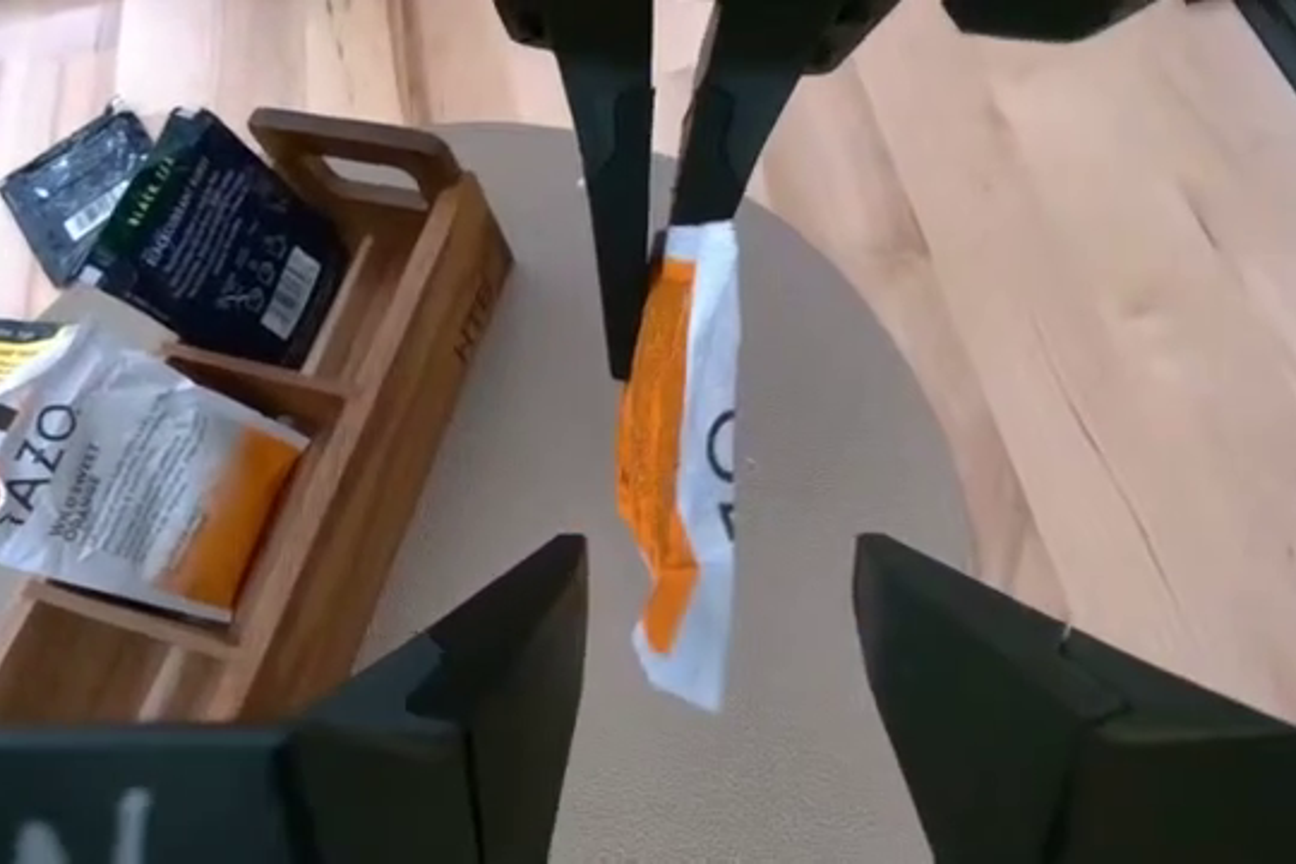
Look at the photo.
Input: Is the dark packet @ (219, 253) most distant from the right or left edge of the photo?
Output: Right
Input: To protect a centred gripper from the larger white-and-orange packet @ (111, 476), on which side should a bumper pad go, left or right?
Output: Left
